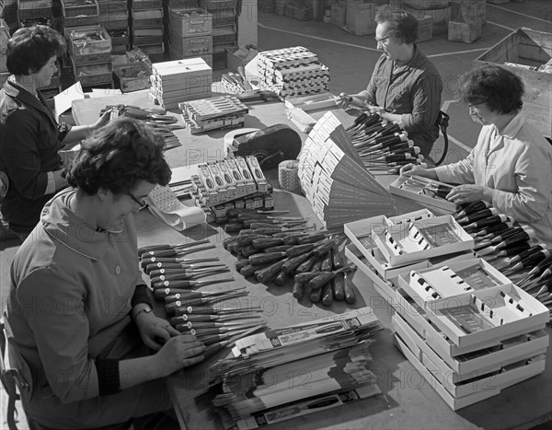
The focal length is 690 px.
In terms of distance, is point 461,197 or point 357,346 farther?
point 461,197

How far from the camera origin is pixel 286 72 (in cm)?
591

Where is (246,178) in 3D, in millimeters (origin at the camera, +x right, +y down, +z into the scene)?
(-182, -224, 4188)

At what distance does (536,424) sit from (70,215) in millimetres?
2089

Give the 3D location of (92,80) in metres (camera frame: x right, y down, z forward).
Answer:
(-2.26, -1.65, 8.45)

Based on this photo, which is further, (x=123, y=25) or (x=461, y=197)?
(x=123, y=25)

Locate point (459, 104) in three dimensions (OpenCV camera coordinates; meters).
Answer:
(2.39, -1.44, 8.93)

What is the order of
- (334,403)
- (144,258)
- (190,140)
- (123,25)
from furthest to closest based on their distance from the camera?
(123,25)
(190,140)
(144,258)
(334,403)

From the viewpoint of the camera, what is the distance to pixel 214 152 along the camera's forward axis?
198 inches

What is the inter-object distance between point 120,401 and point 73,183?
981 millimetres

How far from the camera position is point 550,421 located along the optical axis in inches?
121

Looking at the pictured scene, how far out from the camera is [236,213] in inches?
163

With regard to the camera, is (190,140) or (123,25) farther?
(123,25)

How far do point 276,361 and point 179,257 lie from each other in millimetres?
1111

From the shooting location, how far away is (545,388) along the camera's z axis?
2.89 m

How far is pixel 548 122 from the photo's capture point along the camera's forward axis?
7.15m

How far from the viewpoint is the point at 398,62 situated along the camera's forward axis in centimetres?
564

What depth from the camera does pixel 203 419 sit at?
2.77 meters

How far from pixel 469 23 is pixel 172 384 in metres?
9.92

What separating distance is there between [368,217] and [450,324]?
1289 millimetres

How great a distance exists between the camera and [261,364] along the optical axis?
9.54ft

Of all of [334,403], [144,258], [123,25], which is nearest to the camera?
[334,403]

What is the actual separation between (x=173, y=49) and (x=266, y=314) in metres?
6.97
